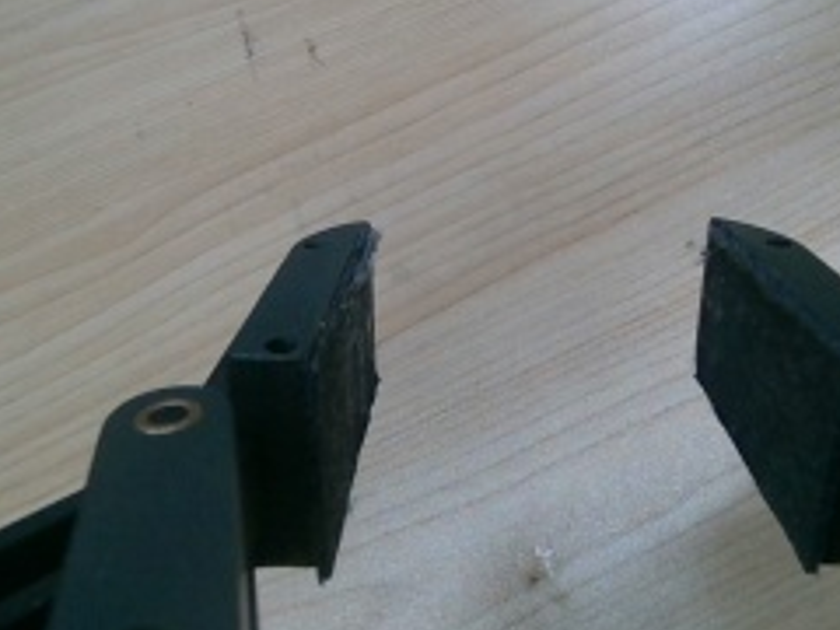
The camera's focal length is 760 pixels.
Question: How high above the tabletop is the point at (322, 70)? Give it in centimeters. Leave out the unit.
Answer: 0.0

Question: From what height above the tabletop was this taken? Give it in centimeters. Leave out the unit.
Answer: 16.1

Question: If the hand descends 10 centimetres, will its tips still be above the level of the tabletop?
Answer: no

